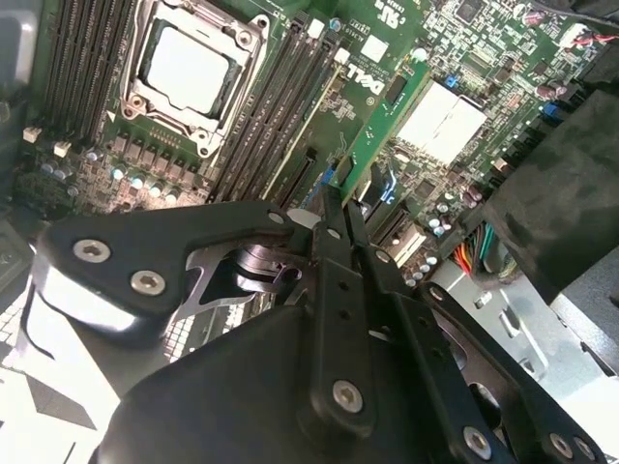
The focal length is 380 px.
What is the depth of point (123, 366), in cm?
7.0
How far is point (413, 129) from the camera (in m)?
0.251
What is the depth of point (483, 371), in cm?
10.2
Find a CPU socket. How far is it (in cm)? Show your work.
Pixel: (194, 60)
Edge pixels: (127, 62), (249, 89)
Size in the image = sqrt((249 - 127)**2 + (89 - 62)**2) = 125 px
True size ~ 7.8 cm
Depth = focal length * true size / size in the image = 380 * 7.8 / 125 = 23.7 cm
